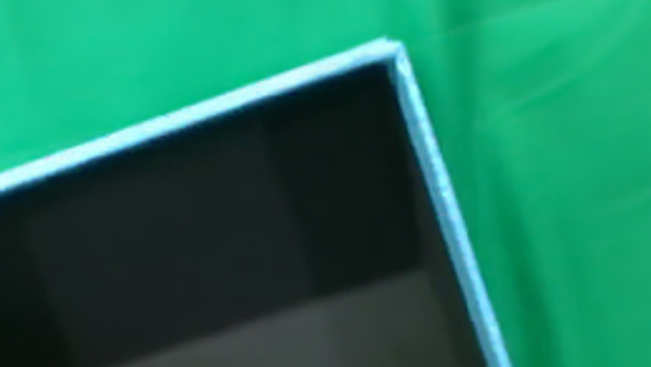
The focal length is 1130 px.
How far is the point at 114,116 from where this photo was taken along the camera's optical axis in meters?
0.318

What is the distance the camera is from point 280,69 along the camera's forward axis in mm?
321

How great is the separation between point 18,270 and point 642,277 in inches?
6.80

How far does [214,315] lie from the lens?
316 mm

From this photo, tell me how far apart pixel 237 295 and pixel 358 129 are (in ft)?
0.186

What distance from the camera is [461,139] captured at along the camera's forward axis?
324 mm

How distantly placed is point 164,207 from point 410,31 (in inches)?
3.28

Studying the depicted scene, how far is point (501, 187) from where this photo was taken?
0.326 metres

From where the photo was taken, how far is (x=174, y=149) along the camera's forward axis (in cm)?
31.5

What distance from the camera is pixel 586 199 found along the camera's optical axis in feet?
1.075

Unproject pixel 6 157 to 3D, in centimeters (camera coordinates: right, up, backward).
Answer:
(-9.0, 0.8, -31.5)

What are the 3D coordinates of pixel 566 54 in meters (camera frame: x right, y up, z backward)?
(0.065, 0.035, -0.327)

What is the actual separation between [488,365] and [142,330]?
0.105m

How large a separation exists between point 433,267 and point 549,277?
0.033 metres

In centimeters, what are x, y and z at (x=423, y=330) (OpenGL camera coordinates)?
(2.7, -4.1, -32.1)

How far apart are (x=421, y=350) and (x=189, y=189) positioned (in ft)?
0.257

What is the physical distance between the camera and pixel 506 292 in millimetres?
325

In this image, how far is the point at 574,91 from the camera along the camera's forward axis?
32.7 centimetres
